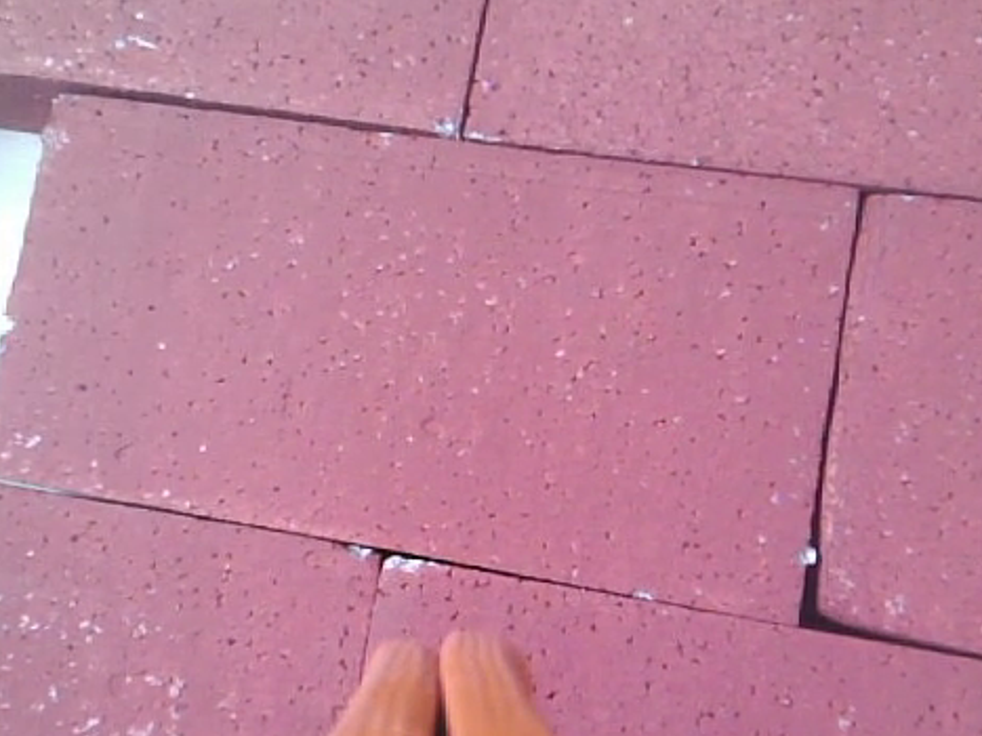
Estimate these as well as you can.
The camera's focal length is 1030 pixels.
Q: In the real world, how wide is the middle-row brick?
A: Somewhere near 4.6 inches.
Q: Along its longest axis, how long is the middle-row brick?
A: 9.3 inches.
Q: Quick one: depth of the middle-row brick?
A: Close to 11.5 inches.
